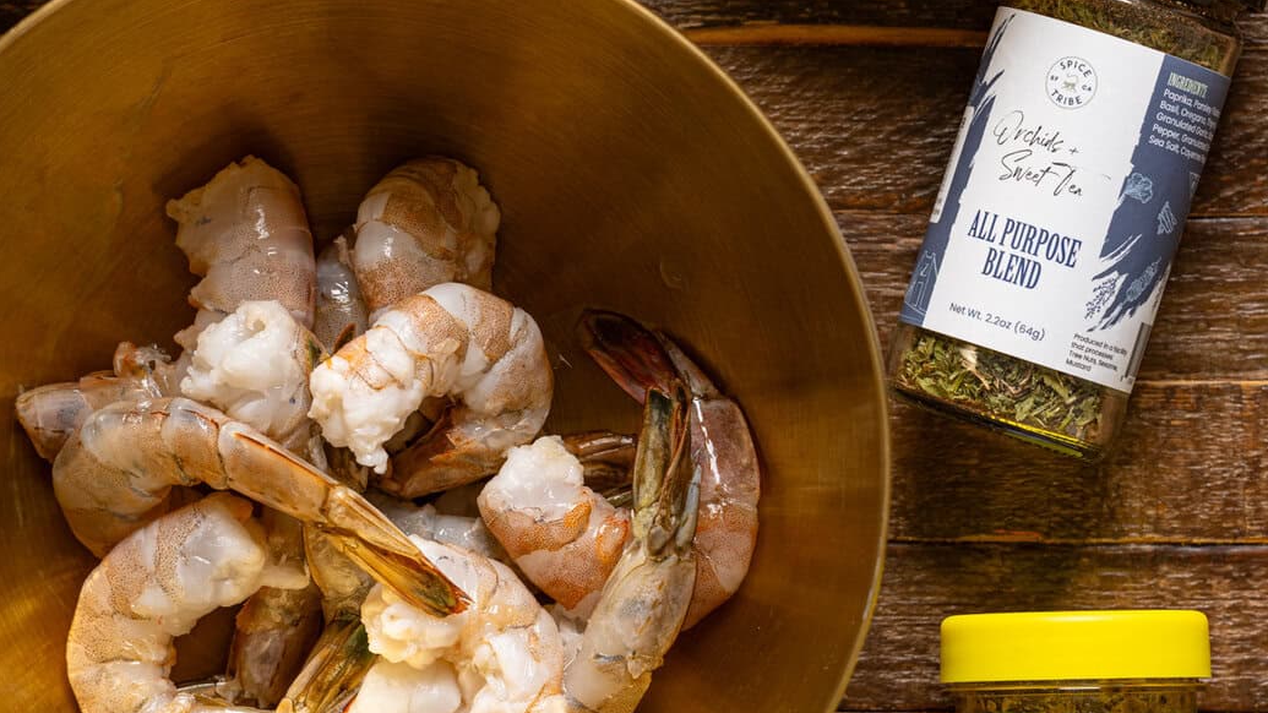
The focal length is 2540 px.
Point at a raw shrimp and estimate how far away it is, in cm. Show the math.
Pixel: (223, 460)
Endpoints: (69, 442), (452, 588)
Span in the image = sqrt((452 - 69)^2 + (588 - 442)^2) = 410 px
Real span ≈ 8.4 cm
Distance from the camera = focal length * real span / span in the image = 2540 * 8.4 / 410 = 52.0 cm
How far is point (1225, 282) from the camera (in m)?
0.568
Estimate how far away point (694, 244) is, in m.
0.539
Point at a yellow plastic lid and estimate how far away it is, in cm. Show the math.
Pixel: (1076, 647)
Endpoints: (943, 647), (1211, 647)
Span in the image = 1211 - 943 = 268 px
Real span ≈ 5.5 cm
Distance from the camera = focal length * real span / span in the image = 2540 * 5.5 / 268 = 52.1 cm
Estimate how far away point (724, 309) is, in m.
0.541
